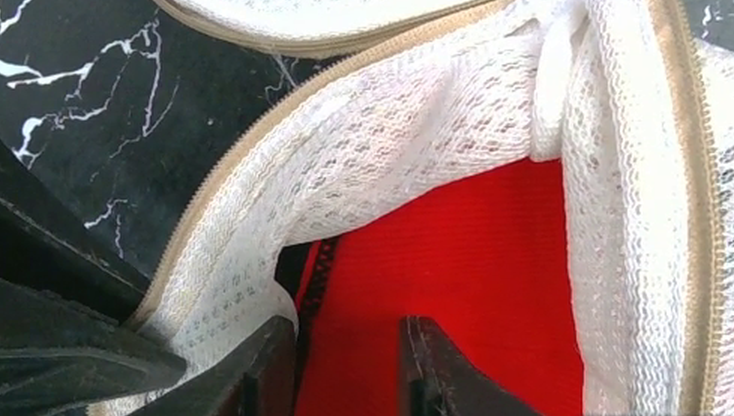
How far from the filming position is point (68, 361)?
130mm

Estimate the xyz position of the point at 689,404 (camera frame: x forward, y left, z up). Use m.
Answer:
(0.098, -0.050, -0.030)

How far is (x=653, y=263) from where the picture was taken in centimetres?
9.7

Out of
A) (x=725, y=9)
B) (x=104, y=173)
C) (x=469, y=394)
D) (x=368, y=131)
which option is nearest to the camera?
(x=469, y=394)

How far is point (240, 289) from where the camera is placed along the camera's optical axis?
0.15 metres

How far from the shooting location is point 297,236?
151 millimetres

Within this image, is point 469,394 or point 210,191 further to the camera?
point 210,191

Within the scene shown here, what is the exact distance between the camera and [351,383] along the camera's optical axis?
0.15m

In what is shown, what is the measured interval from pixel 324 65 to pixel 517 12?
0.11 metres

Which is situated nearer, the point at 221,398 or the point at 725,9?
the point at 221,398

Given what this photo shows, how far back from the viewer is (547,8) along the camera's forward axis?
122mm

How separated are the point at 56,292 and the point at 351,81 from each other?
0.08 meters

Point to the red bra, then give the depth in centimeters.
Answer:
(464, 278), 15.1 centimeters

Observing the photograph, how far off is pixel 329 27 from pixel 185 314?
0.252 ft

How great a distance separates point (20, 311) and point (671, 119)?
111 mm

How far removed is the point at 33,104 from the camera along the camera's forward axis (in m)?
0.25

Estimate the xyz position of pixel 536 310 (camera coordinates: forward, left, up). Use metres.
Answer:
(0.149, -0.039, -0.024)

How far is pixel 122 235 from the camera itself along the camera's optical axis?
25.3 centimetres
